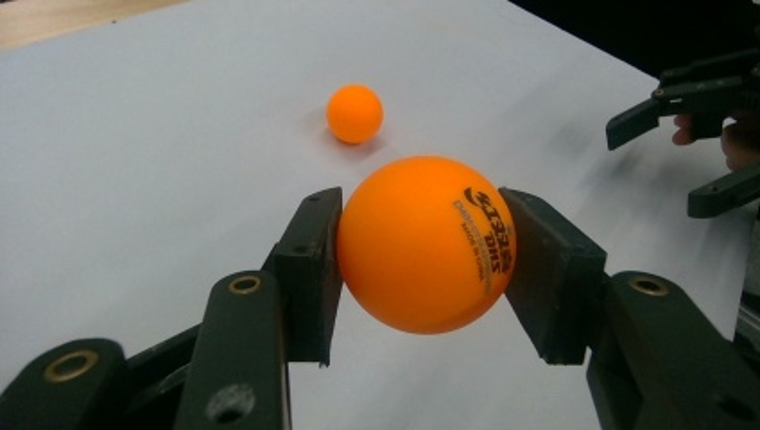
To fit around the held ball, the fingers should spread 3.8 centimeters.
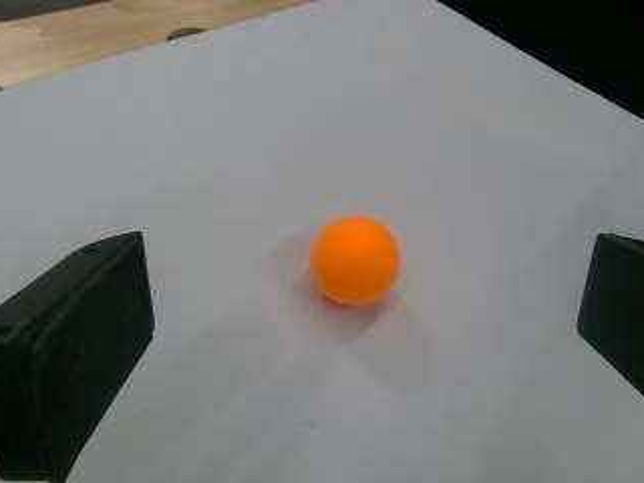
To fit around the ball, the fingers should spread 3.9 centimeters.
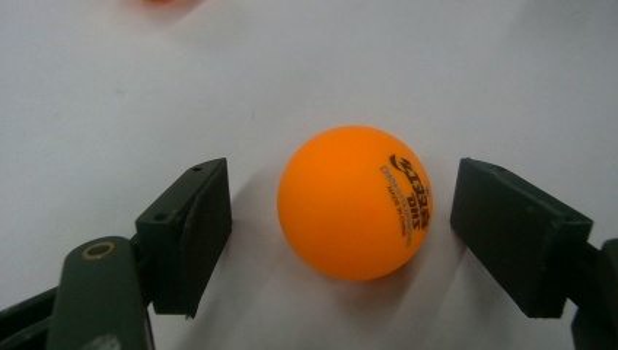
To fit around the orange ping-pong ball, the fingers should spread 3.6 centimeters.
